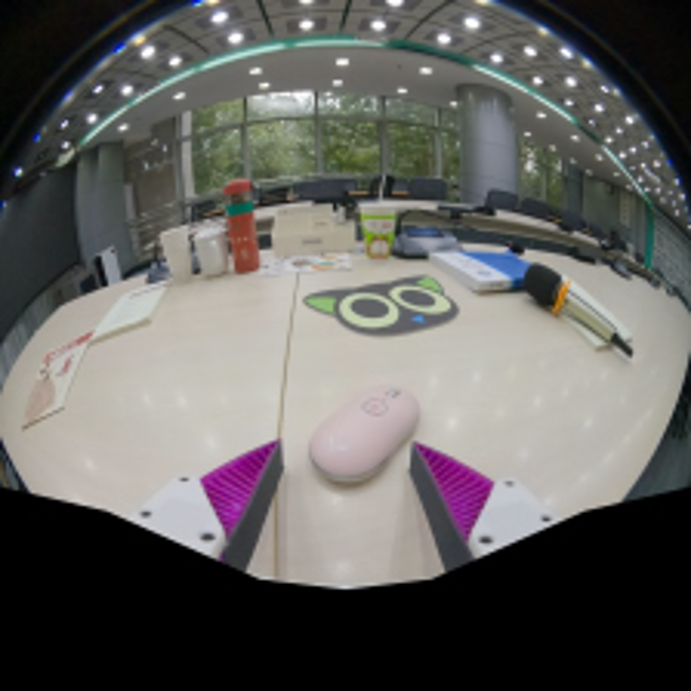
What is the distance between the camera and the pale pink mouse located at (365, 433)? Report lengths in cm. Its depth is about 19.1 cm.
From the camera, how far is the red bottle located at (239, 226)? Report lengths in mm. 525 mm or so.
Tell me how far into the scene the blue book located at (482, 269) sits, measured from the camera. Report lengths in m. The blue book located at (482, 269) sits about 0.491 m away.
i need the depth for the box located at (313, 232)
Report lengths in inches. It's 25.8 in away.
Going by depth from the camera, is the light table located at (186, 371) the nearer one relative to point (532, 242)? Yes
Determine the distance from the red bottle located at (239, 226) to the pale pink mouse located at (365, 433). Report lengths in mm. Roughly 531 mm.
